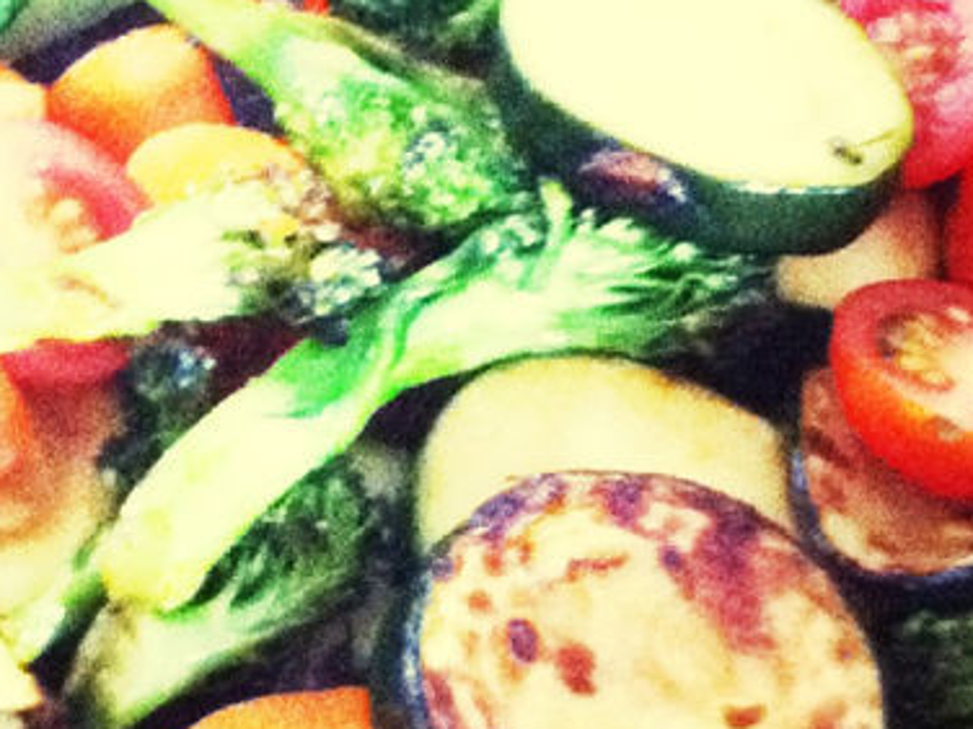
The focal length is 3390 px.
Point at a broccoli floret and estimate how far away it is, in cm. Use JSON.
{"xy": [420, 345], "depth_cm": 35.0}
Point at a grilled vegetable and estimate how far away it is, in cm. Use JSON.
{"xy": [635, 717], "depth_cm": 31.4}
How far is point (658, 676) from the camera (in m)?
0.316
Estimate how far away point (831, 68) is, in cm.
36.0
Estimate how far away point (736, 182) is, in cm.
35.0
